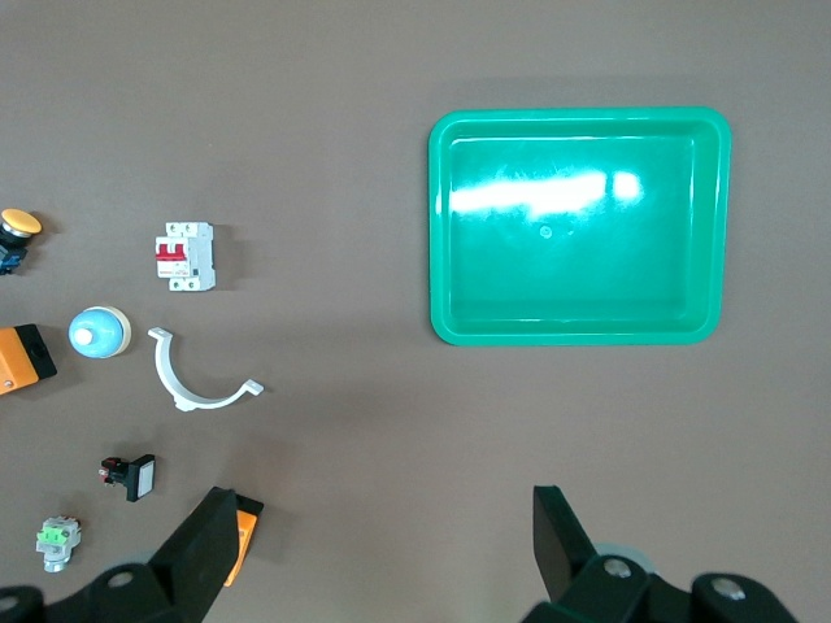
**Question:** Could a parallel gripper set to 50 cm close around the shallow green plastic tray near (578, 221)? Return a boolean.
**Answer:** True

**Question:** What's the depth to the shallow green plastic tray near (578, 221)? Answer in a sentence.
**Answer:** The shallow green plastic tray near (578, 221) appears at a camera distance of 0.589 m.

